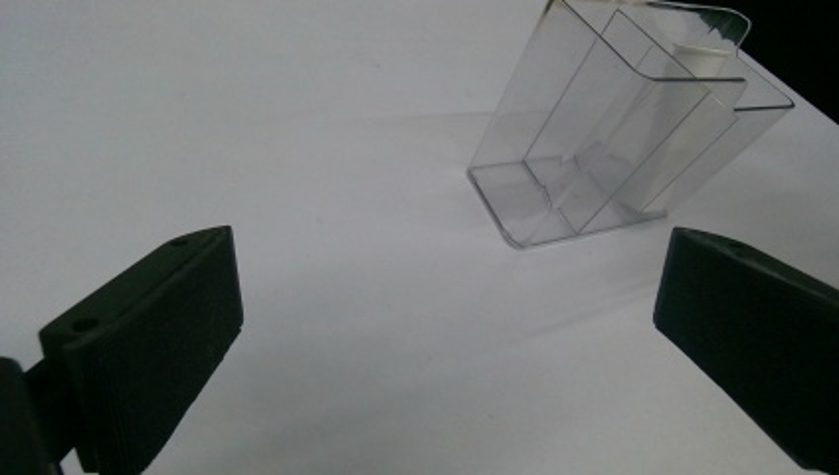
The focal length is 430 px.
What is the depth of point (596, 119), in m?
0.165
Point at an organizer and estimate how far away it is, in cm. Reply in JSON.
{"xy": [636, 103], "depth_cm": 15.1}
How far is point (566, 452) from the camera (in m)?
0.165
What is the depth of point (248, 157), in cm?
21.0
